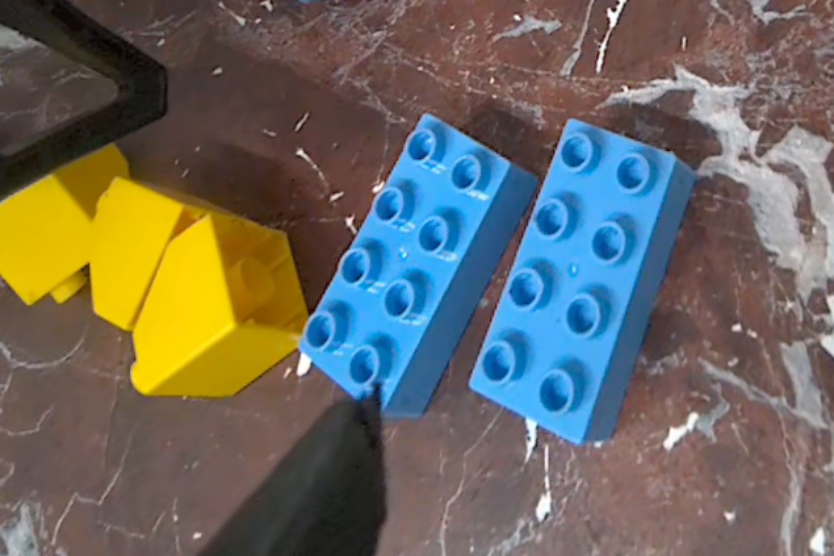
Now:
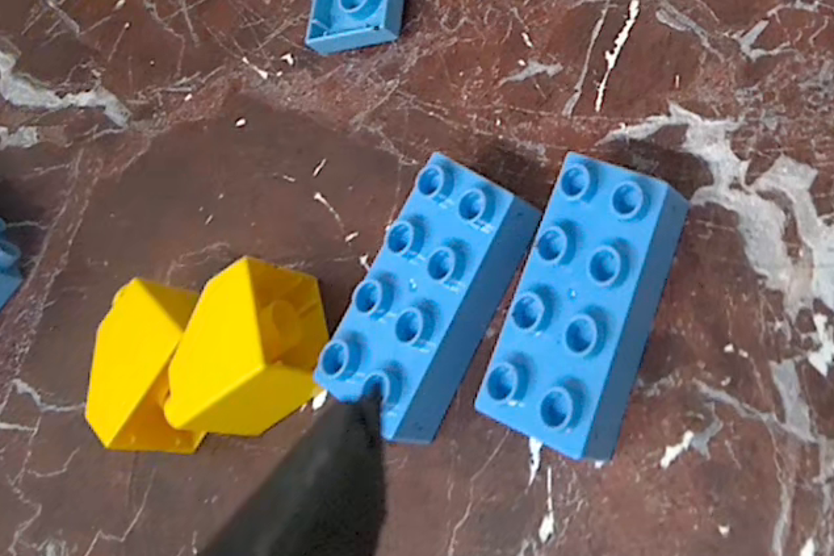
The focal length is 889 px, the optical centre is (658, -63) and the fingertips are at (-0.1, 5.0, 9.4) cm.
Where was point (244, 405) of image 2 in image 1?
[216, 365]
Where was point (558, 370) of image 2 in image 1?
[558, 350]
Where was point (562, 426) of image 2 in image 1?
[562, 410]
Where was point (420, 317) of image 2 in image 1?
[411, 289]
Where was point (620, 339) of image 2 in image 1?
[624, 320]
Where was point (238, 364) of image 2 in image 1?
[209, 323]
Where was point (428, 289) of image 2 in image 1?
[419, 260]
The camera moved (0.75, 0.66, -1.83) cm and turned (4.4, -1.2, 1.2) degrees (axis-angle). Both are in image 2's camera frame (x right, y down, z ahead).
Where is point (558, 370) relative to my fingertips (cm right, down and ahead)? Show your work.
In image 1: (558, 350)
Lens distortion: small
Without the rotation = (558, 350) rotated by (-4.4, 1.2, -1.2) degrees = (583, 437)
Disparity in y = 437 − 370 = 67 px
Pixels from centre = 437 − (-63) = 500 px
Depth = (focal length × move down − pixels from centre × move ahead) ÷ disparity = (889 × 0.66 − 500 × (-1.83)) ÷ 67 = (586.74 − (-915)) ÷ 67 = 1501.74 ÷ 67 = 22.4 cm
Right of the camera ≈ -2.5 cm
Down from the camera ≈ 10.2 cm
From the fingertips = (right, down, depth) − fingertips = (-2.5, 10.2, 22.4) − (-0.1, 5.0, 9.4) = (-2.4, 5.2, 13.0) cm
Would the fingertips close on that exact spot? no
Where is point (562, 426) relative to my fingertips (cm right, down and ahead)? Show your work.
In image 1: (562, 410)
Lens distortion: small
Without the rotation = (562, 410) rotated by (-4.4, 1.2, -1.2) degrees = (588, 502)
Disparity in y = 502 − 426 = 76 px
Pixels from centre = 502 − (-63) = 565 px
Depth = (focal length × move down − pixels from centre × move ahead) ÷ disparity = (889 × 0.66 − 565 × (-1.83)) ÷ 76 = (586.74 − (-1033.95)) ÷ 76 = 1620.69 ÷ 76 = 21.3 cm
Right of the camera ≈ -2.3 cm
Down from the camera ≈ 10.9 cm
From the fingertips = (right, down, depth) − fingertips = (-2.3, 10.9, 21.3) − (-0.1, 5.0, 9.4) = (-2.2, 5.9, 11.9) cm
Would the fingertips close on that exact spot? no
